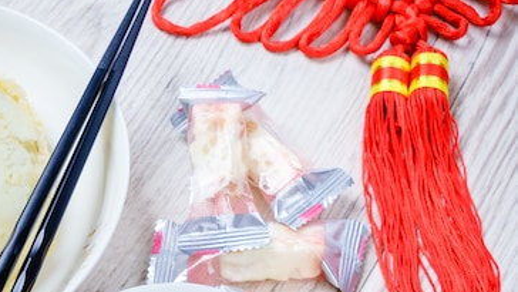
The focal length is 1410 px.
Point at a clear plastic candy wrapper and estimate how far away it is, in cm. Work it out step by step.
Pixel: (268, 259)
Endpoints: (151, 259), (365, 251)
Span in the image = sqrt((365 - 151)**2 + (259 - 251)**2) = 214 px
Physical span ~ 9.2 cm
Depth = focal length * physical span / span in the image = 1410 * 9.2 / 214 = 60.6 cm
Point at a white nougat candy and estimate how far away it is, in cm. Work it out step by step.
Pixel: (279, 257)
Endpoints: (221, 272), (323, 244)
Span in the image = sqrt((323 - 221)**2 + (272 - 244)**2) = 106 px
Physical span ~ 4.6 cm
Depth = focal length * physical span / span in the image = 1410 * 4.6 / 106 = 61.2 cm
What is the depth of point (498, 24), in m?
0.672
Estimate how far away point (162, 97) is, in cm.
65.4
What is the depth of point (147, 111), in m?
0.650
